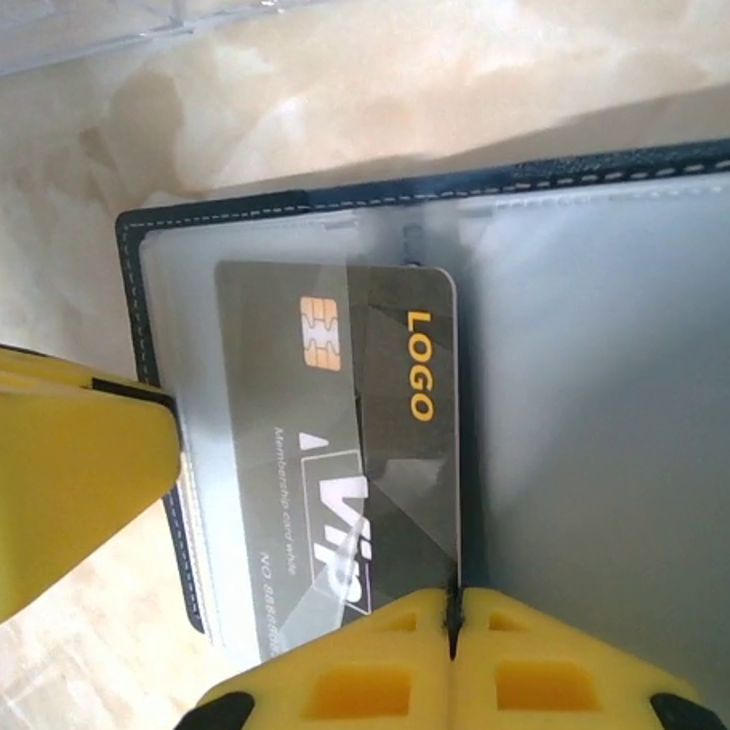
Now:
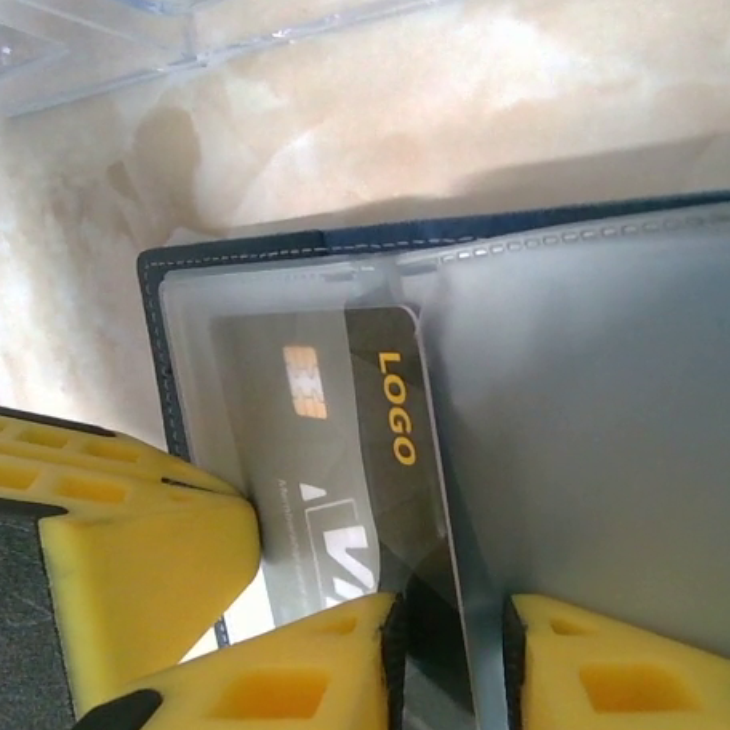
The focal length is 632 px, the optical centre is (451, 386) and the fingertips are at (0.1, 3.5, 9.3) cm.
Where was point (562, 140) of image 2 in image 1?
[538, 101]
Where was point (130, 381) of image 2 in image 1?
[96, 349]
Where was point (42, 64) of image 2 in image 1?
[11, 28]
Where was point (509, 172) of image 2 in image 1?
[490, 131]
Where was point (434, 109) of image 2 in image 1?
[420, 74]
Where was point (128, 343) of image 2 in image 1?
[95, 310]
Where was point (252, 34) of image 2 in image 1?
[241, 1]
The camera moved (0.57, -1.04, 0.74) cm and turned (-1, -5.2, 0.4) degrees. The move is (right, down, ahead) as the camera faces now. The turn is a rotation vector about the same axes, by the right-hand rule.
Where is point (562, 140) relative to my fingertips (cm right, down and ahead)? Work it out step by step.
Same point in image 1: (538, 101)
Lens distortion: small
With the camera's turn undone = (538, 101) rotated by (1, 5.2, -0.4) degrees = (596, 82)
Shift in y = 82 - 140 = -58 px
Pixels from centre = 82 - 386 = -304 px
Depth = (focal length · move down - pixels from centre · move ahead) / shift = (632 · (-1.04) - (-304) · 0.74) / (-58) = (-657.28 - (-224.96)) / (-58) = -432.32 / (-58) = 7.5 cm
Right of the camera = (x - centre x) · depth / focal length = (562 - 451) · 7.5 / 632 = 1.3 cm
Down from the camera = (y - centre y) · depth / focal length = (140 - 386) · 7.5 / 632 = -2.9 cm
From the fingertips = (right, down, depth) - fingertips = (1.3, -2.9, 7.5) - (0.1, 3.5, 9.3) = (1.2, -6.4, -1.8) cm
Between the fingers? no
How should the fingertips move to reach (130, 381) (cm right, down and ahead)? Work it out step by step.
Same point in image 1: (96, 349)
Lens distortion: small
With the camera's turn undone = (96, 349) rotated by (1, 5.2, -0.4) degrees = (167, 342)
Shift in y = 342 - 381 = -39 px
Pixels from centre = 342 - 386 = -44 px
Depth = (focal length · move down - pixels from centre · move ahead) / shift = (632 · (-1.04) - (-44) · 0.74) / (-39) = (-657.28 - (-32.56)) / (-39) = -624.72 / (-39) = 16.0 cm
Right of the camera = (x - centre x) · depth / focal length = (130 - 451) · 16.0 / 632 = -8.1 cm
Down from the camera = (y - centre y) · depth / focal length = (381 - 386) · 16.0 / 632 = -0.1 cm
From the fingertips = (right, down, depth) - fingertips = (-8.1, -0.1, 16.0) - (0.1, 3.5, 9.3) = (-8.2, -3.6, 6.7) cm
Between the fingers? no
